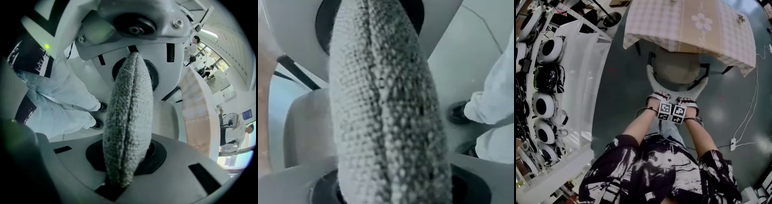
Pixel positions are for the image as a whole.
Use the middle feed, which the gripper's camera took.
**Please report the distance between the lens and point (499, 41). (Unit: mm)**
764 mm.

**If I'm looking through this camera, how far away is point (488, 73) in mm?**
771 mm.

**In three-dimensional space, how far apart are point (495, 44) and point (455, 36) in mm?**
315 mm.

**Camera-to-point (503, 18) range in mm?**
771 mm.

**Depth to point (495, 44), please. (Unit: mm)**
774 mm.

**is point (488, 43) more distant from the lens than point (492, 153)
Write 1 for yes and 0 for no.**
1

